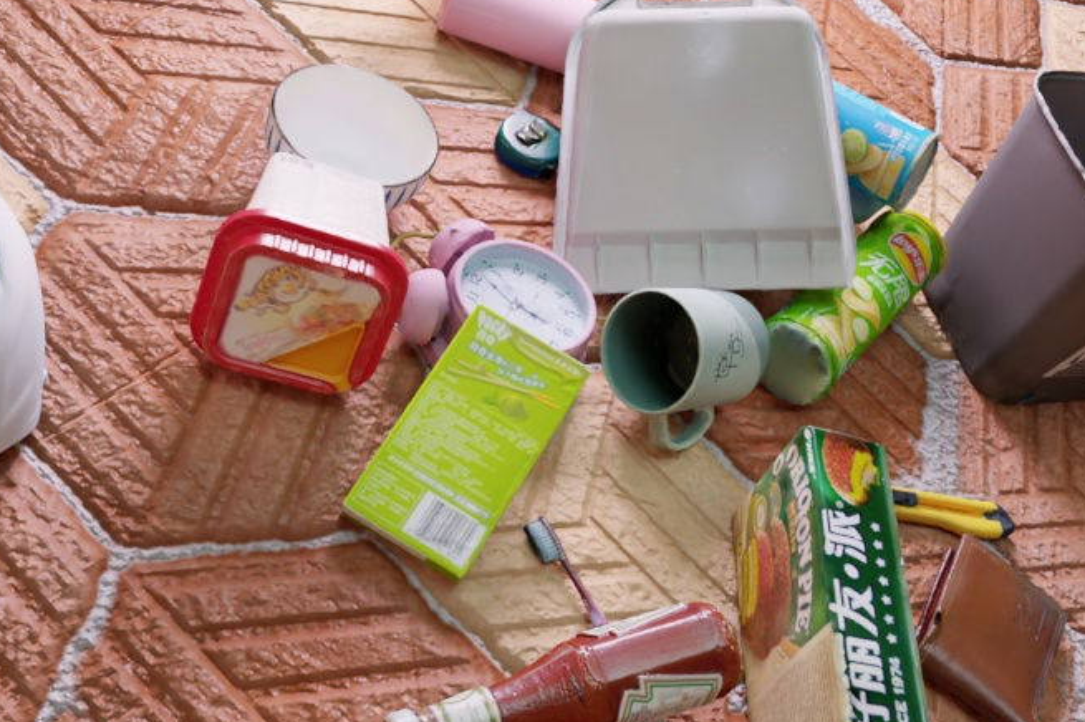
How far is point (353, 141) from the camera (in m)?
1.02
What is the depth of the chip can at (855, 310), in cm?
118.5
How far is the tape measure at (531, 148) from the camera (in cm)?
117.4
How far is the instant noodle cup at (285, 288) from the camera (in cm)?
95.4
